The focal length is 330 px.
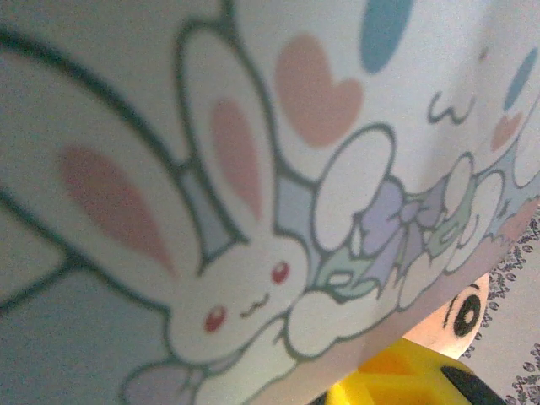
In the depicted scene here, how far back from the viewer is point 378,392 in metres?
0.06

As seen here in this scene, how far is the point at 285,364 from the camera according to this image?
0.177 ft

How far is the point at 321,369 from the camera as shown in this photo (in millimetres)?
57

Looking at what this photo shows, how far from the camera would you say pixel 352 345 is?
0.06 m

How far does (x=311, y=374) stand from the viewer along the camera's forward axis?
57 mm

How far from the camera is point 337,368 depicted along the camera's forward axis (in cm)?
6.0

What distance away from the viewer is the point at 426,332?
0.16m

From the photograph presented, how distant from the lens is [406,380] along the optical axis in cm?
5.8
